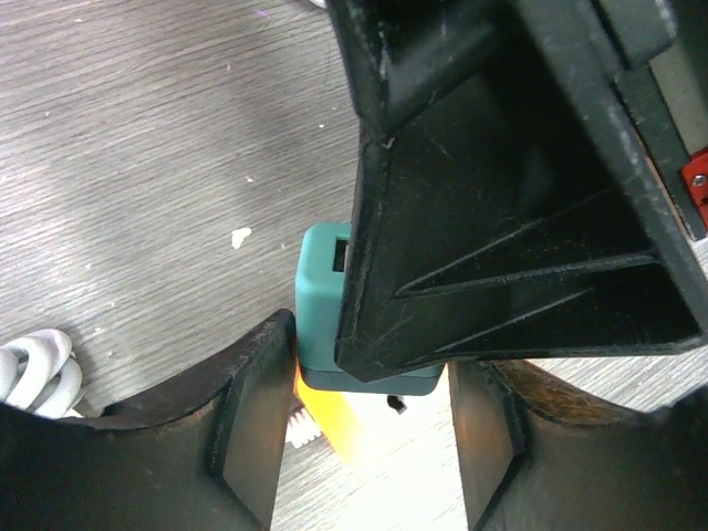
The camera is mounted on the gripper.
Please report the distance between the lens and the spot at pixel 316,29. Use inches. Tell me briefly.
The depth is 9.6in.
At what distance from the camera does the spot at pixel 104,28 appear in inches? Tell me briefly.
8.7in.
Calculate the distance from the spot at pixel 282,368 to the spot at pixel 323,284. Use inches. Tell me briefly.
It comes to 1.3in.
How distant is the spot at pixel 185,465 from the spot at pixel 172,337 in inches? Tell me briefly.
My estimate is 6.0in.
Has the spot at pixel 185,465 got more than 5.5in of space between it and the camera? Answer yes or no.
No
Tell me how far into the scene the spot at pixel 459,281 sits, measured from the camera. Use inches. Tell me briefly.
Around 3.3in.
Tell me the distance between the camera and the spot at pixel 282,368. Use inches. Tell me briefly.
Close to 5.2in.
